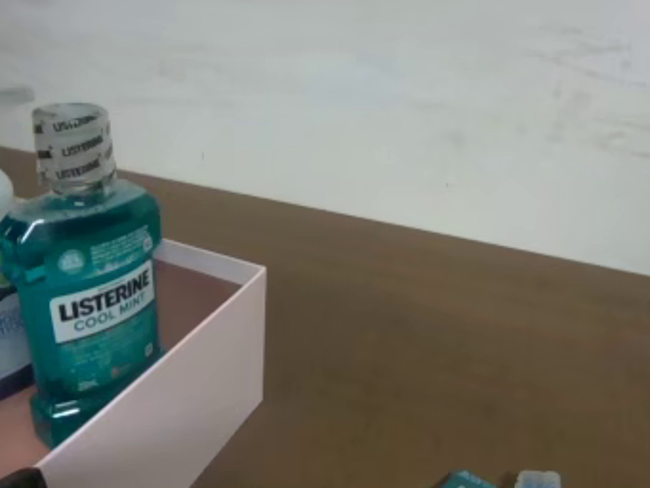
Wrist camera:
the surface at (586, 100) camera range (cm) = 54.2
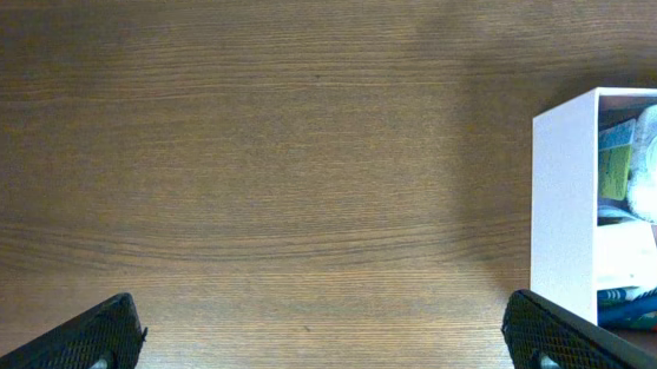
the surface at (307, 242) camera range (cm) = 36.6
